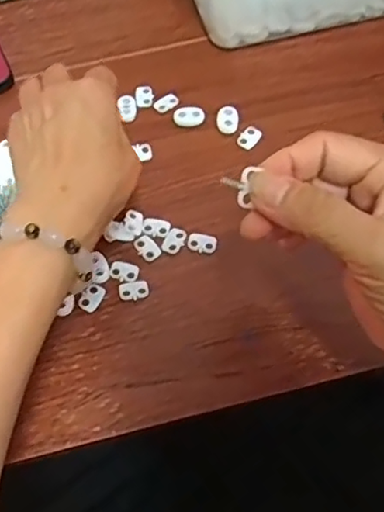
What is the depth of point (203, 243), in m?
0.399
